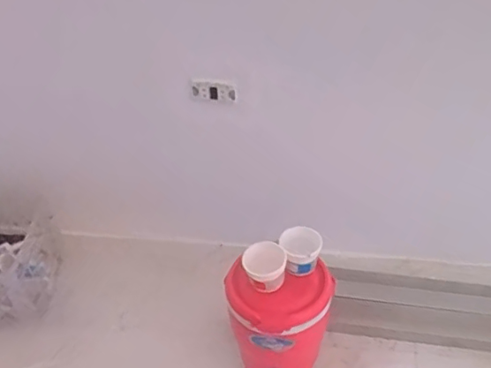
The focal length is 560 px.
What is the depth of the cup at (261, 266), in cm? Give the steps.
Edge pixels: (264, 241), (264, 291)
Actual size ~ 11.1 cm
Size in pixels = 291 - 241 = 50 px
Distance = focal length * actual size / size in pixels = 560 * 11.1 / 50 = 124.3 cm
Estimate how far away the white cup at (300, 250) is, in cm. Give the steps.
Edge pixels: (300, 225), (300, 275)
Actual size ~ 11.3 cm
Size in pixels = 275 - 225 = 50 px
Distance = focal length * actual size / size in pixels = 560 * 11.3 / 50 = 126.6 cm
